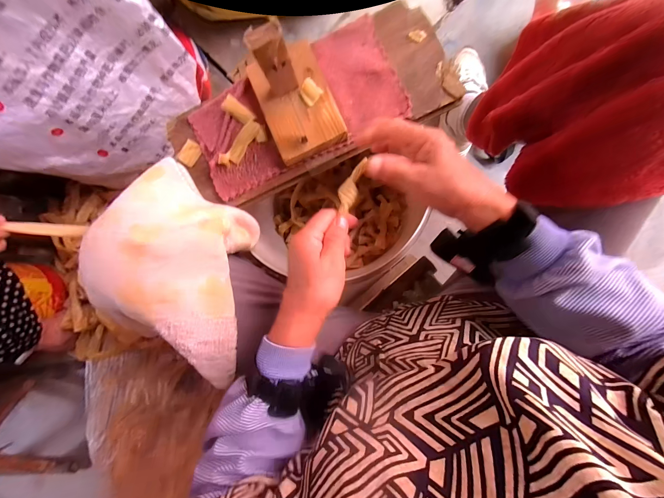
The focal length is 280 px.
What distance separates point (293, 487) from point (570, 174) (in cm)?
37.6

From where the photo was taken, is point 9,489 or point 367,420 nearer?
point 367,420

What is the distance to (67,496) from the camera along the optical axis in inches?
35.52

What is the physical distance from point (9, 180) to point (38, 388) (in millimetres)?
557

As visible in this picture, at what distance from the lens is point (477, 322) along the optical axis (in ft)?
0.996

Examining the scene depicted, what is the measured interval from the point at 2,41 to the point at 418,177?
551 mm

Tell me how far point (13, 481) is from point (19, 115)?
3.427ft

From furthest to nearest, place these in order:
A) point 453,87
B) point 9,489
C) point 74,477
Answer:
point 74,477, point 9,489, point 453,87

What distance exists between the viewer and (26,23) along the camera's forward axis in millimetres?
361

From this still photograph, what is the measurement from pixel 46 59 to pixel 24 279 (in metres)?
0.531

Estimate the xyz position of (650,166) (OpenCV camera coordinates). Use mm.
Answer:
(278, -72, 246)

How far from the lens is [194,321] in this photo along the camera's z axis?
30.4 centimetres

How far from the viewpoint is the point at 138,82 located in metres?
0.480

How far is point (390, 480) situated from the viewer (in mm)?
181

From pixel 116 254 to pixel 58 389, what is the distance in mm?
834

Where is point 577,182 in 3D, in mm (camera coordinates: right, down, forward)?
(238, -65, 273)

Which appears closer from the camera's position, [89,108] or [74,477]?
[89,108]

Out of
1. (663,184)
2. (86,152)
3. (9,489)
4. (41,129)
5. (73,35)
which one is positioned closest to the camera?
(663,184)

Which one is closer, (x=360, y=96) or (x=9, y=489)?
(x=360, y=96)

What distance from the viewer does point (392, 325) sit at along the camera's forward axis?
0.336 metres

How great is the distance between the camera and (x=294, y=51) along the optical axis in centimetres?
36.3

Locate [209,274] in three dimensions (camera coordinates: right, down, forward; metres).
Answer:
(-0.136, 0.029, 0.311)

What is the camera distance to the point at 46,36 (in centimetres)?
38.1
